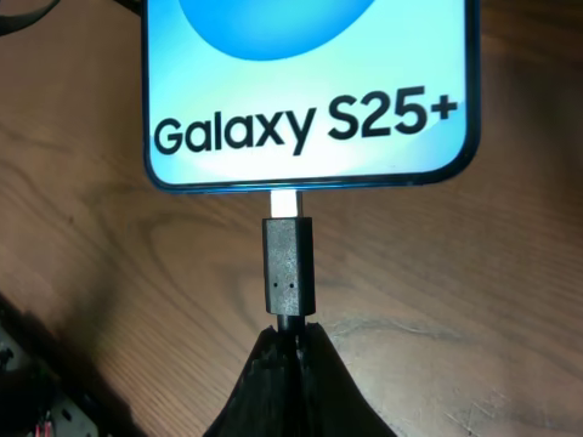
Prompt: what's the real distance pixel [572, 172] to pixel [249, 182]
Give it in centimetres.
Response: about 23.1 centimetres

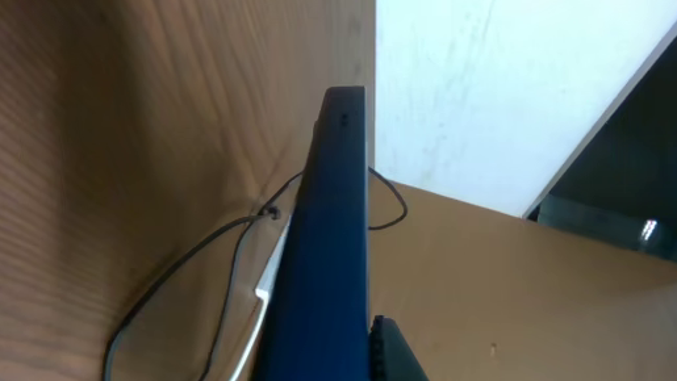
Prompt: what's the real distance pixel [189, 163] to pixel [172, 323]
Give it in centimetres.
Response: about 14.2 centimetres

